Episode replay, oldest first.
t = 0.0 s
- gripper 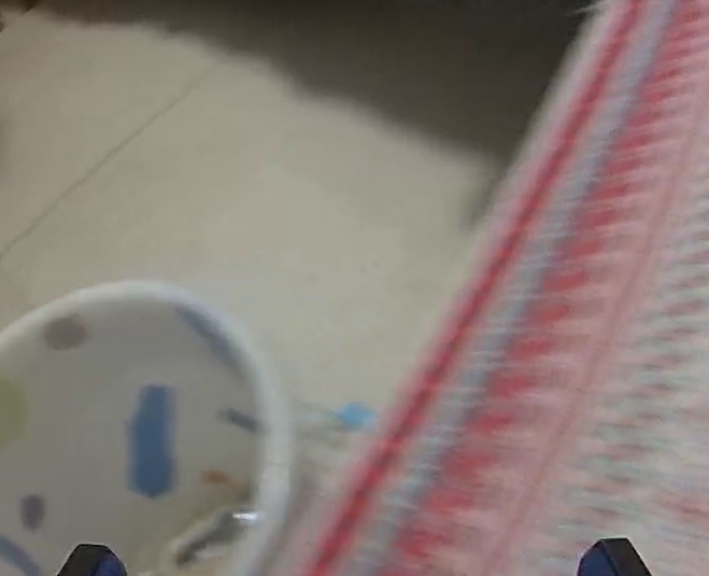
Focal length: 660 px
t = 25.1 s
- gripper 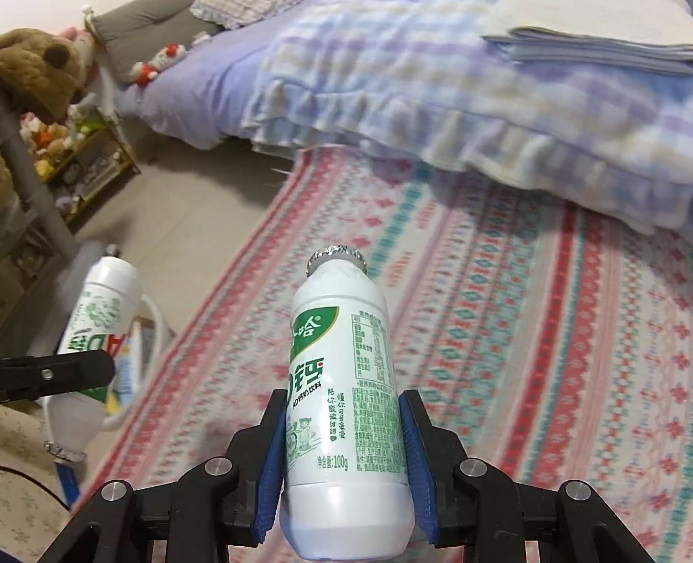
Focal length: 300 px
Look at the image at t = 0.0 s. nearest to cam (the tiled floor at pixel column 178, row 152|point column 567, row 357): Point column 567, row 357.
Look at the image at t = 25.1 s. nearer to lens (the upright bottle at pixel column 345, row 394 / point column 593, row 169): The upright bottle at pixel column 345, row 394.
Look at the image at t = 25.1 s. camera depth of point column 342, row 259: 14.3 cm.
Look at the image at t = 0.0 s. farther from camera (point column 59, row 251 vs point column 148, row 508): Point column 59, row 251.
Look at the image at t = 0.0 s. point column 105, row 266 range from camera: 84.6 cm.
